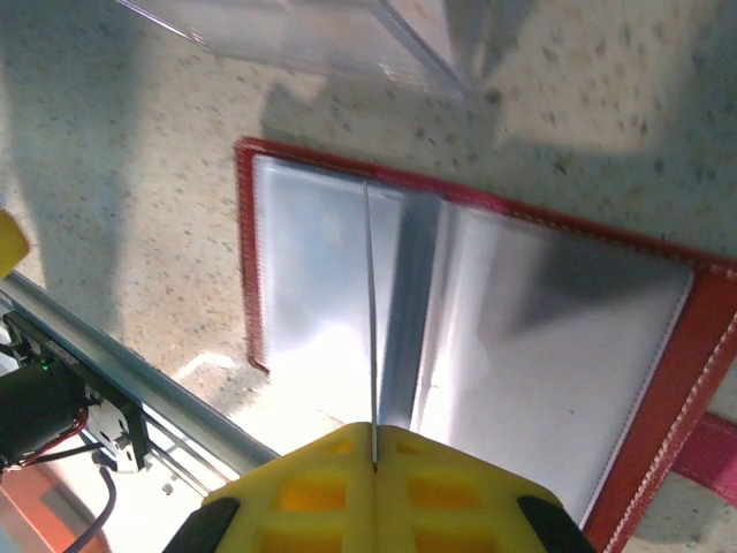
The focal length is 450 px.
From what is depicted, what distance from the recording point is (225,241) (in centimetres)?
19.8

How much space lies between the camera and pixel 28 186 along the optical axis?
298 millimetres

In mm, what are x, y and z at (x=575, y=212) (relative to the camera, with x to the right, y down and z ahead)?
(51, -17, 113)

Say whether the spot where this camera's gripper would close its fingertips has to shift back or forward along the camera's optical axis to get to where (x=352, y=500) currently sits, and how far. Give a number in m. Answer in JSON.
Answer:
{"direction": "back", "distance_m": 0.031}

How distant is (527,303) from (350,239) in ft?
0.185

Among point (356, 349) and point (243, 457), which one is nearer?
point (356, 349)

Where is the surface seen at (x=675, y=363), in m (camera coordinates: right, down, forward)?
(0.071, 0.019, 0.105)

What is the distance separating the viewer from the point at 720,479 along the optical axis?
0.114 m

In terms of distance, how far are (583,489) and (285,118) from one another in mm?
150

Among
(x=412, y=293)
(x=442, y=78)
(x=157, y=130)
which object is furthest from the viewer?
(x=157, y=130)

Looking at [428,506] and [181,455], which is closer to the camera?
[428,506]

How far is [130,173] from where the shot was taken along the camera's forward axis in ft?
0.725

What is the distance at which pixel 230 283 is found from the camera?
8.16 inches

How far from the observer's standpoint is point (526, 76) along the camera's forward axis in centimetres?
10.7

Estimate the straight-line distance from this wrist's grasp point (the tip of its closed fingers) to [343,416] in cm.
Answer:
8.6

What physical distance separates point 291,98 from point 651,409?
139mm

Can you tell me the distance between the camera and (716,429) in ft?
0.362

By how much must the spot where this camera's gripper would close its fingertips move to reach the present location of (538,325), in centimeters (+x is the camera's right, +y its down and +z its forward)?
(4.4, -2.3, 2.7)

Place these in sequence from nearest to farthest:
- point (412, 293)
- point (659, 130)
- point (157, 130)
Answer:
point (659, 130)
point (412, 293)
point (157, 130)

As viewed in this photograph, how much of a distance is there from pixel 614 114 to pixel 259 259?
0.127 meters

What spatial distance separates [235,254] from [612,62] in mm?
154

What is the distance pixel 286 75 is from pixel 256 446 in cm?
19.8

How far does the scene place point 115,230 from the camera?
0.825 feet

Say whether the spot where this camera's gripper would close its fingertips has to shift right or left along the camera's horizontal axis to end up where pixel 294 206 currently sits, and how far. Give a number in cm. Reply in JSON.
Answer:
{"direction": "left", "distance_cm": 2.7}

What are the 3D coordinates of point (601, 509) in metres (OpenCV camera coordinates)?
(0.067, 0.066, 0.129)

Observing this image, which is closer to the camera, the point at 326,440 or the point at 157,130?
the point at 326,440

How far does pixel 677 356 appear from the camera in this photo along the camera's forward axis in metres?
0.104
